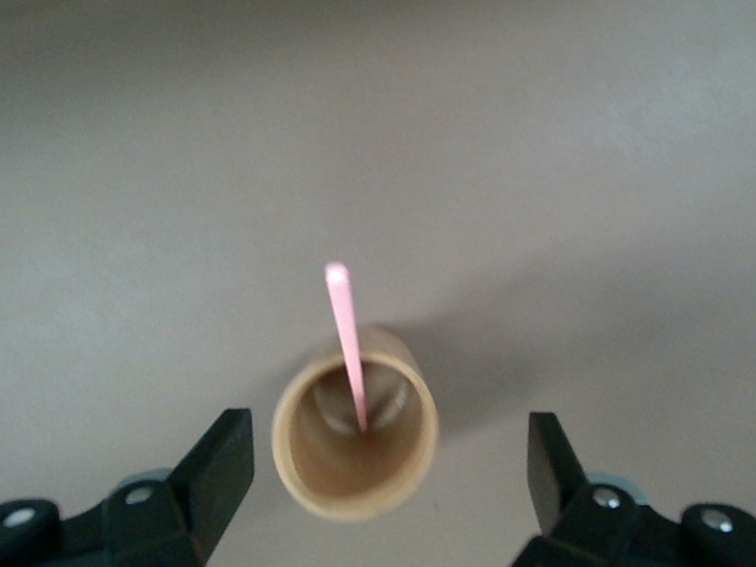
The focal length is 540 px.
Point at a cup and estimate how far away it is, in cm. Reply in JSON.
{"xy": [347, 475], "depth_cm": 30.9}
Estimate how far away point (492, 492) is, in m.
0.405
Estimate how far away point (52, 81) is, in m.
0.387
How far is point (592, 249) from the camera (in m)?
0.420
